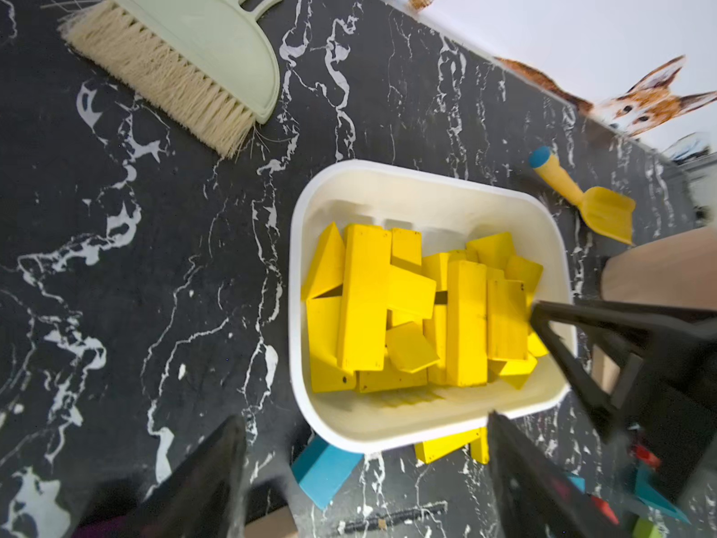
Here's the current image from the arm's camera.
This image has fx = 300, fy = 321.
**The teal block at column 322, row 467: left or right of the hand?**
left

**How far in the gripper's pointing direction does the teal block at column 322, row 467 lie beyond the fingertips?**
2.2 in

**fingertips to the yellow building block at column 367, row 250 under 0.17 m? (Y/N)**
Y

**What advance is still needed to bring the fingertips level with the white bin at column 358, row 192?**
6.1 in

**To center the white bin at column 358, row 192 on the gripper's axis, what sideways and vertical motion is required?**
0.3 in left and 1.2 in up

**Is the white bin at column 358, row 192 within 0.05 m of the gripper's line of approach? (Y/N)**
Y

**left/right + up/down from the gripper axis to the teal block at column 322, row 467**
1.2 in left and 4.3 in down

